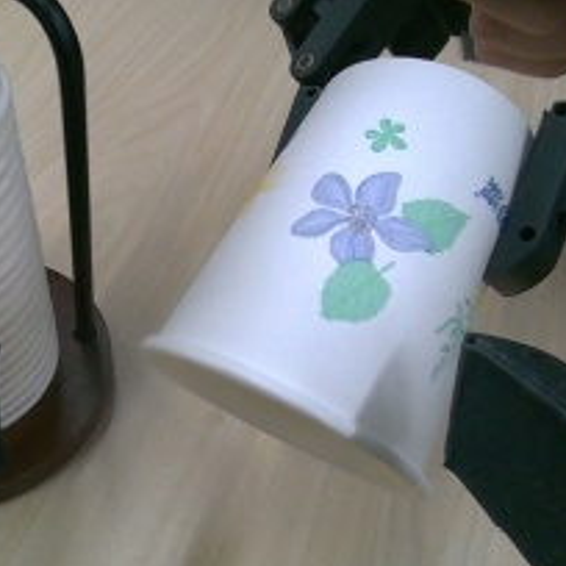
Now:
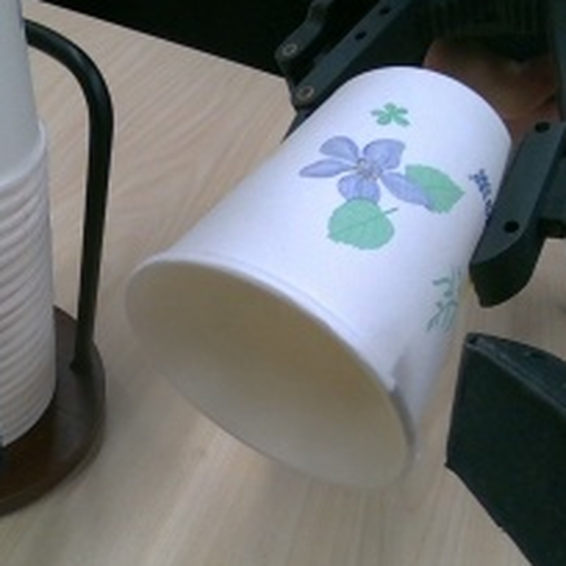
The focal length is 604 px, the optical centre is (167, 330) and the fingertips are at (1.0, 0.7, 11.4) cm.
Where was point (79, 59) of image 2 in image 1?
out of view
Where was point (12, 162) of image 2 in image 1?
out of view
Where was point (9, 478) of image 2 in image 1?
[17, 461]
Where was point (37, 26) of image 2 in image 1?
out of view
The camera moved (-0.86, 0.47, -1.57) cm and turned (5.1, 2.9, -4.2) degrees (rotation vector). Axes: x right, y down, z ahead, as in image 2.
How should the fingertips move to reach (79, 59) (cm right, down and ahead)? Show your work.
Match in image 1: out of view, so can't triangulate
Depth by eye: about 15.9 cm
Right of the camera = (x - centre x) * depth / focal length = (79 - 167) * 15.9 / 604 = -2.3 cm
Down from the camera = (y - centre y) * depth / focal length = (59 - 330) * 15.9 / 604 = -7.1 cm
Offset = (right, down, depth) - fingertips = (-2.3, -7.1, 15.9) - (1.0, 0.7, 11.4) = (-3.3, -7.8, 4.5) cm
If I closed now, would that point be between the fingertips? no
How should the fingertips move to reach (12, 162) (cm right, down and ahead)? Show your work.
Match in image 1: out of view, so can't triangulate
Depth by eye: about 14.5 cm
Right of the camera = (x - centre x) * depth / focal length = (12 - 167) * 14.5 / 604 = -3.7 cm
Down from the camera = (y - centre y) * depth / focal length = (162 - 330) * 14.5 / 604 = -4.0 cm
Offset = (right, down, depth) - fingertips = (-3.7, -4.0, 14.5) - (1.0, 0.7, 11.4) = (-4.7, -4.7, 3.1) cm
If I closed now, would that point be between the fingertips? no
